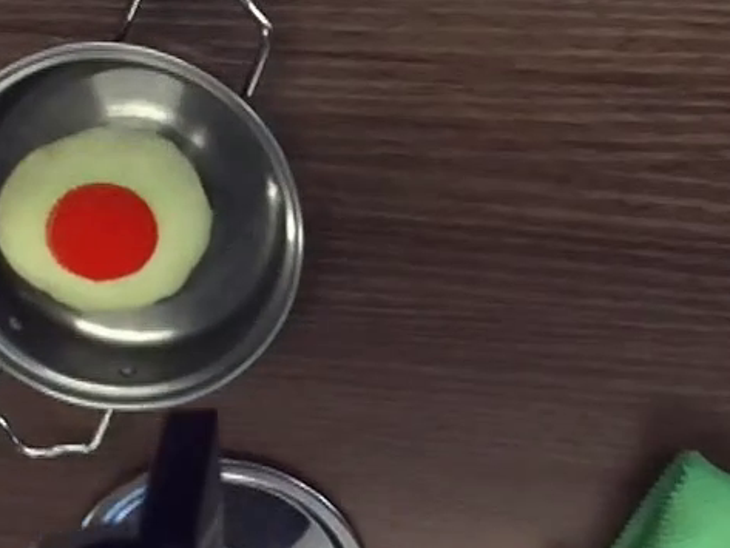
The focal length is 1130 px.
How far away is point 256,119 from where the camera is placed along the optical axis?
0.277 meters

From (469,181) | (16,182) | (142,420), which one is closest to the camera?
(16,182)

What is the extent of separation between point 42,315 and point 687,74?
0.616 feet

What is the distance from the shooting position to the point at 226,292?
316 mm

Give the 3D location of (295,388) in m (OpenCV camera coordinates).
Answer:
(-0.021, 0.034, 0.332)

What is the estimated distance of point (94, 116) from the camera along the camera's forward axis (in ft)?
0.986

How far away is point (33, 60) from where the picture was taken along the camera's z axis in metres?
0.276

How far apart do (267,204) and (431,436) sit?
87mm

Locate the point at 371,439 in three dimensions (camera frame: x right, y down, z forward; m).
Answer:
(0.002, 0.050, 0.337)

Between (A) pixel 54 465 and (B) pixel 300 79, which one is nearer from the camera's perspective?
(B) pixel 300 79

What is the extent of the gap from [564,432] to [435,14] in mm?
127

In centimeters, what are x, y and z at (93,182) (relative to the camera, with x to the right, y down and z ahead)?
(-6.7, -2.2, 27.9)

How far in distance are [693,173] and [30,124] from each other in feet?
0.586

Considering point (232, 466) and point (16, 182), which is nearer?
point (16, 182)

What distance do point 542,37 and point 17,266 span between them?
0.488 feet

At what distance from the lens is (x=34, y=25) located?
300mm

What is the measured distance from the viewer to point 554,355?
327mm

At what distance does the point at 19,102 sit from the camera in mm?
300

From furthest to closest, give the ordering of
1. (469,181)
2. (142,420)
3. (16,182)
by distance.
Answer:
(142,420) → (469,181) → (16,182)

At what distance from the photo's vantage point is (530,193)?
0.312 meters

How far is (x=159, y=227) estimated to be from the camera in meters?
0.284

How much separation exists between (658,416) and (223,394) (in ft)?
0.421

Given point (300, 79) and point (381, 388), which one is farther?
point (381, 388)
